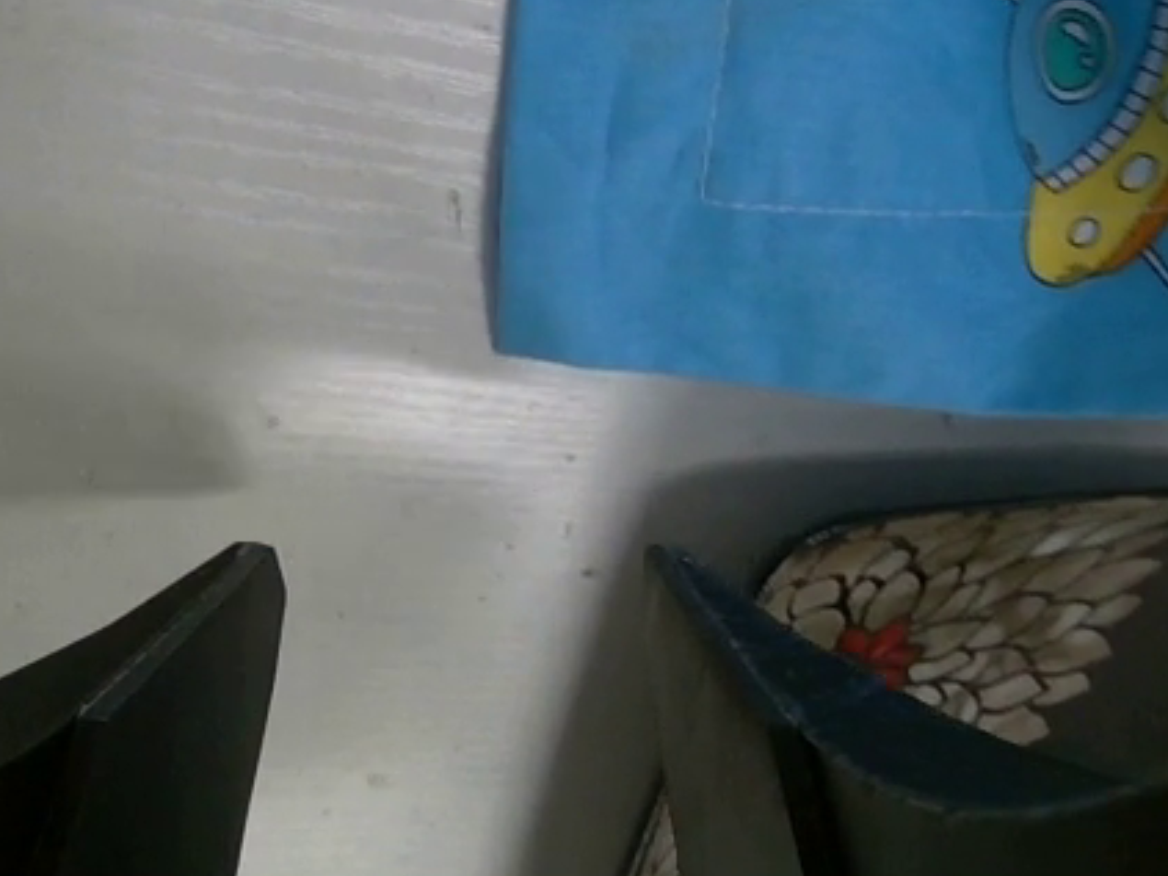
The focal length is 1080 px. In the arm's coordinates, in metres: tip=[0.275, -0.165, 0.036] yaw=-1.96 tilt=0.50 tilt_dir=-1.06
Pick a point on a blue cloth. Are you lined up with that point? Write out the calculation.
Blue cloth: pixel (945, 87)
Where the gripper would land: (413, 489)
Error right in the picture ≈ 0.072 m
Error up in the picture ≈ 0.058 m
Picture right, in the arm's axes = (cos(yaw), sin(yaw)) = (cos(-1.96), sin(-1.96)) = (-0.379, -0.925)
Picture up, in the arm's axes = (-sin(yaw), cos(yaw)) = (0.925, -0.379)
Move = error right × picture right + error up × picture up = 0.072 × (-0.379, -0.925) + 0.058 × (0.925, -0.379) = (0.026, -0.089) m
New position = tip + move = (0.275, -0.165) + (0.026, -0.089) = (0.301, -0.254) m
Distance to move = √(0.026² + (-0.089)²) = 0.093 m
Lined up (within 0.02 m)? 0.093 ≥ 0.02, so no
